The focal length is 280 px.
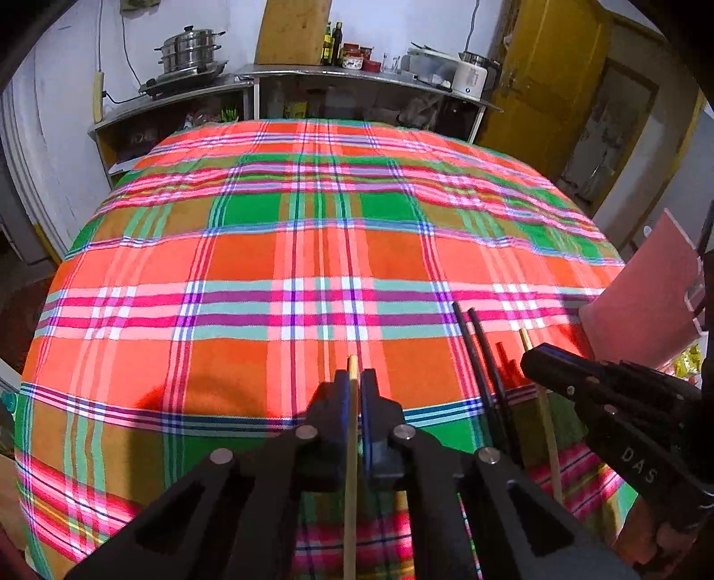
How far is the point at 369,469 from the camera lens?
69 millimetres

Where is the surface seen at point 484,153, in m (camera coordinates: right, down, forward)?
(0.249, -0.291, 0.418)

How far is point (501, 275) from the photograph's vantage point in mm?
200

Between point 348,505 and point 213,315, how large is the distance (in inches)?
4.76

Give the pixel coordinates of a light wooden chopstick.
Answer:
(350, 469)

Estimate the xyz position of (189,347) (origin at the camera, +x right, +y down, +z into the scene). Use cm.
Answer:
(-8.9, 2.2, 12.9)

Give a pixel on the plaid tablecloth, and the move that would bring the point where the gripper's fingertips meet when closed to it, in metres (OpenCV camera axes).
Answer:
[313, 250], offset (-0.026, -0.072, 0.049)

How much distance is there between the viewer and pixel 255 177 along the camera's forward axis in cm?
22.4

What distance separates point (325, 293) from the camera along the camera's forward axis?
0.163 meters

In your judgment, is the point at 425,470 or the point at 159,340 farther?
the point at 159,340

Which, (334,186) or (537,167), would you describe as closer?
(334,186)

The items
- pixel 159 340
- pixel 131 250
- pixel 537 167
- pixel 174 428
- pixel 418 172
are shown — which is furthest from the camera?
pixel 537 167

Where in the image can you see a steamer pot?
(192, 51)

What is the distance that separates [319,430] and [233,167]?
26.4 cm

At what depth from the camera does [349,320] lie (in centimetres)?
15.6

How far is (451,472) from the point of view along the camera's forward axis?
6.1cm

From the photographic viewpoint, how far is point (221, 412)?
115 mm

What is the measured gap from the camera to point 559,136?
1131 mm

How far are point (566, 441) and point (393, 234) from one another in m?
0.198

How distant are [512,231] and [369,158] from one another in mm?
176
